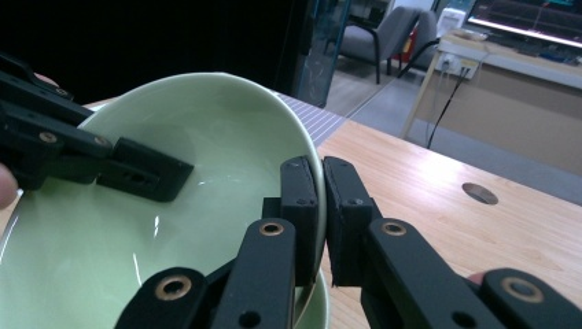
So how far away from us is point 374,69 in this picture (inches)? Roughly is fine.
149
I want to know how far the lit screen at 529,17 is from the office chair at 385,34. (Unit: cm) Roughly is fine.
160
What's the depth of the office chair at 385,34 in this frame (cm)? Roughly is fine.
304
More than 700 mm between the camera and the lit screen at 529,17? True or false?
True
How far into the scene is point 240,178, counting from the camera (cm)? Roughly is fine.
16
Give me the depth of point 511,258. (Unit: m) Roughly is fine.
0.33
